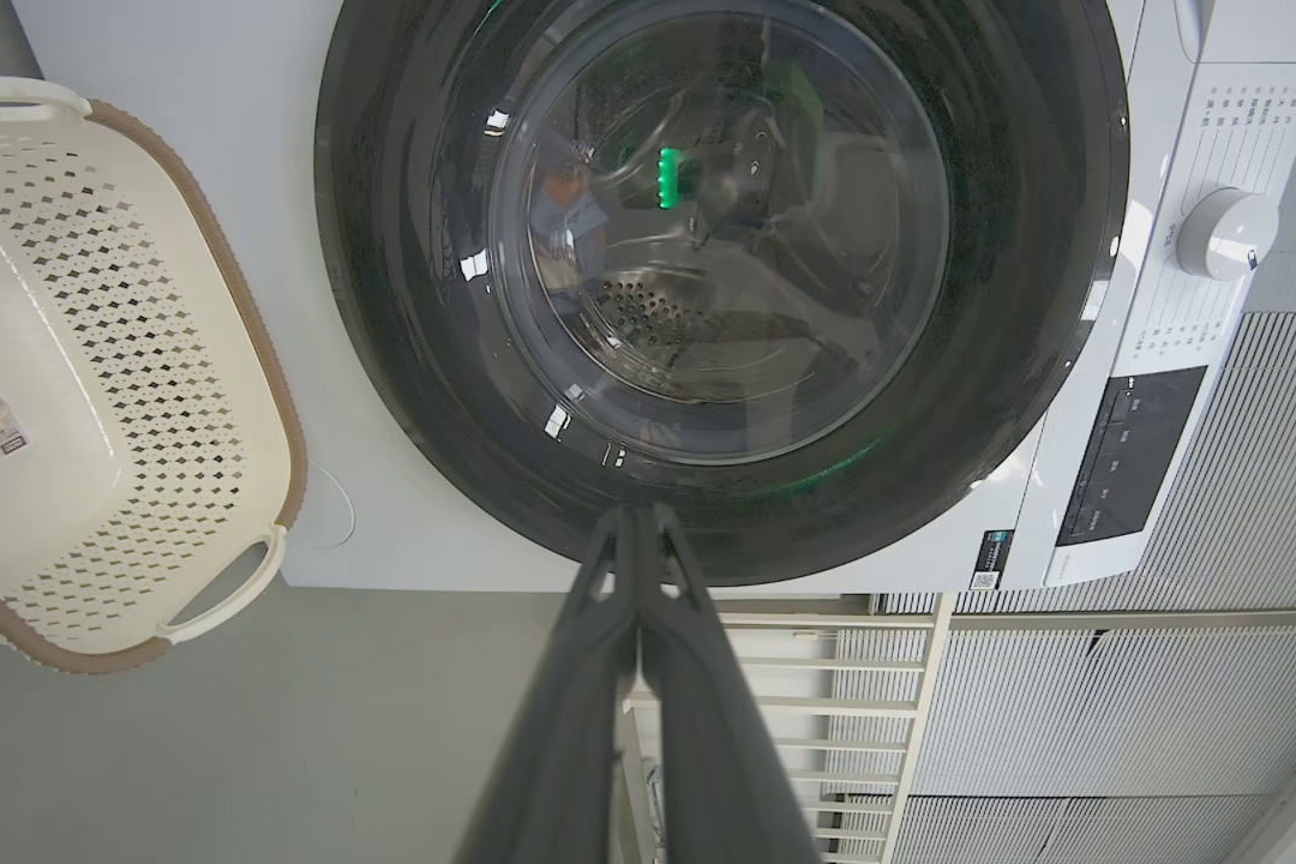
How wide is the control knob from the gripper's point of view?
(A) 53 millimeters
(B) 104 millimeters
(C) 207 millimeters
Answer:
A
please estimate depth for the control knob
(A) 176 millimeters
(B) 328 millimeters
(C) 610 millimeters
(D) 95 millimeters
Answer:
B
